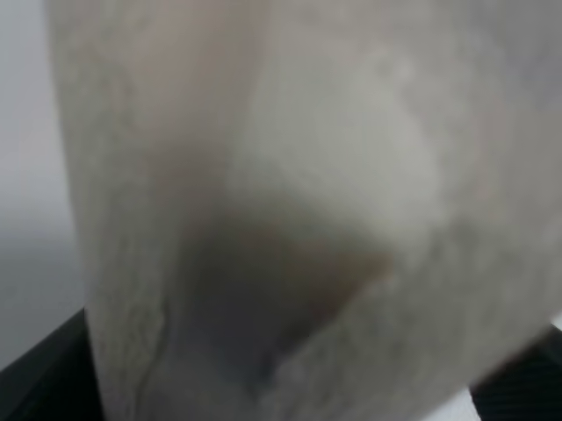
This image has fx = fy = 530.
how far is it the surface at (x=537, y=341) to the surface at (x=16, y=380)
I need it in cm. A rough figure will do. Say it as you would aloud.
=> nine centimetres
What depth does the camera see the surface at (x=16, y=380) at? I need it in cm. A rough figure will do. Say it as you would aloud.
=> eight centimetres
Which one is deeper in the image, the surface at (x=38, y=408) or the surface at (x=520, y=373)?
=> the surface at (x=520, y=373)
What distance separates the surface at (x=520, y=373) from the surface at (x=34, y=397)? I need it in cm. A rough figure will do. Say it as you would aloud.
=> eight centimetres
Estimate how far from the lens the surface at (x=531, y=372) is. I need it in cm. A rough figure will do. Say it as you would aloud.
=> ten centimetres
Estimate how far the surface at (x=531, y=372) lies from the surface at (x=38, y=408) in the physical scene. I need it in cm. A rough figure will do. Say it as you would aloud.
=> eight centimetres
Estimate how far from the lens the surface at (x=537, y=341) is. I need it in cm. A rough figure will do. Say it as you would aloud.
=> ten centimetres
